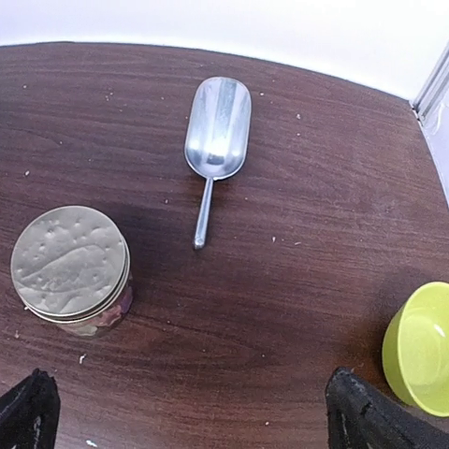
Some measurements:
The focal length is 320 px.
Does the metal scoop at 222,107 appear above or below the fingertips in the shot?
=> In the shot, the metal scoop at 222,107 is above the fingertips.
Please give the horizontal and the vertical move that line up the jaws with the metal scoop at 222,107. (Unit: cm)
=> 3.2 cm right and 7.2 cm up in the gripper's frame.
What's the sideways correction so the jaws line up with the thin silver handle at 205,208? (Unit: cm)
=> Best guess: 1.4 cm right.
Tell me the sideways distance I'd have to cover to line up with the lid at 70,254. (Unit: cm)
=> Estimate: 7.8 cm left.
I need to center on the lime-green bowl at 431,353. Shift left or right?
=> Right, as far as I can tell.
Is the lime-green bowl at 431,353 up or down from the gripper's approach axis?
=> For pointing at the lime-green bowl at 431,353, the required vertical shift in the tool frame is down.
